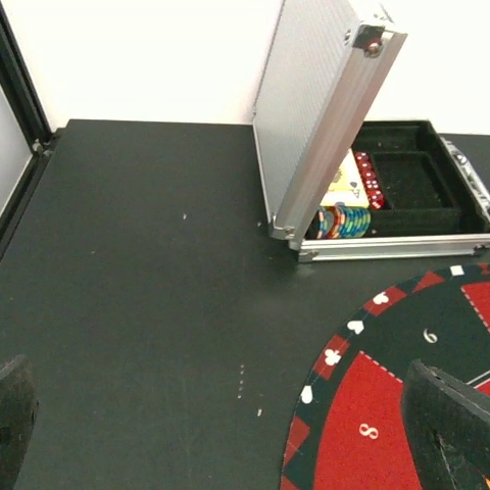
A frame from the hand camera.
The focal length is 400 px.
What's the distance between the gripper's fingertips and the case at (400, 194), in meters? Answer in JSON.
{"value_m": 0.444}
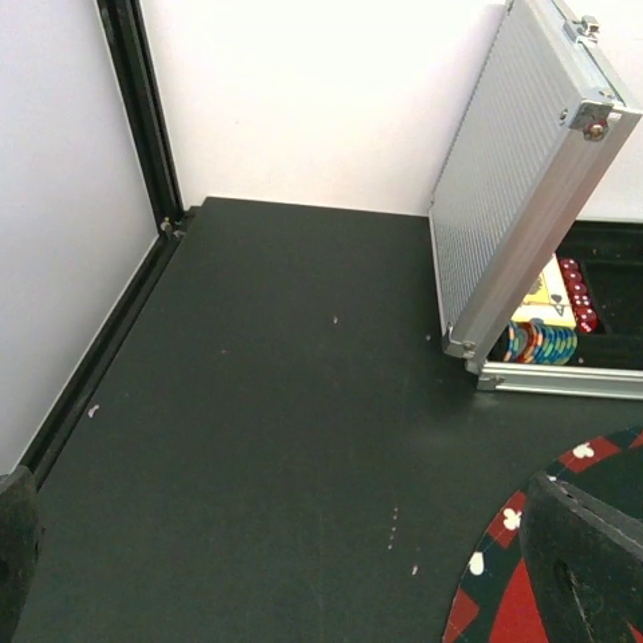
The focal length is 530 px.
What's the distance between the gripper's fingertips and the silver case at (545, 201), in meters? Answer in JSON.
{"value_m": 0.273}
